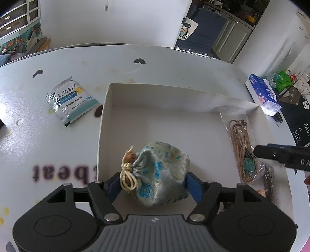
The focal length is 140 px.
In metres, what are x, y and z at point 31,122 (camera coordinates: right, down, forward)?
(-0.213, -0.034, 0.181)

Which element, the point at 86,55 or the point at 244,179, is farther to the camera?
the point at 86,55

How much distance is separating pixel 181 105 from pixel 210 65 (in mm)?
246

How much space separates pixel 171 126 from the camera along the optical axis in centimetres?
23.1

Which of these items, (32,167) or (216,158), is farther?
(216,158)

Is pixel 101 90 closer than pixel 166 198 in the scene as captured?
No

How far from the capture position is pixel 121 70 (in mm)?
277

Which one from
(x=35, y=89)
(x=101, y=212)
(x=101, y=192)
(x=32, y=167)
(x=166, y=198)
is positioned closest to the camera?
(x=101, y=212)

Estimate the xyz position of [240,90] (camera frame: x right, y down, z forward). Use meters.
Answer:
(0.251, -0.150, 0.352)

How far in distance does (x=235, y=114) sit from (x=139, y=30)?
1.061m

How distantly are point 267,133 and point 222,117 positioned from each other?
113 mm

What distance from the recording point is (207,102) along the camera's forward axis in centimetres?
24.3

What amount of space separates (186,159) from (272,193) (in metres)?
0.206

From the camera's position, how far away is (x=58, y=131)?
18.8cm

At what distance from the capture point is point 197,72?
1.099 feet

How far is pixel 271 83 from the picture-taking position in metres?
1.208

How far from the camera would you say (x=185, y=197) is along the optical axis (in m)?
0.141

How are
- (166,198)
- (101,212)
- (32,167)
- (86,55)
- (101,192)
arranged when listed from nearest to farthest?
1. (101,212)
2. (101,192)
3. (166,198)
4. (32,167)
5. (86,55)

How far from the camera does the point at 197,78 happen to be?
318 mm

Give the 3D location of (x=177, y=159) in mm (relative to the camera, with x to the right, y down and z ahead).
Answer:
(23, 18, 145)

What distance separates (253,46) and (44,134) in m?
2.058

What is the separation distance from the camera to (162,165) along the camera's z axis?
133 millimetres

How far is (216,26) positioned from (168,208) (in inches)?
56.75
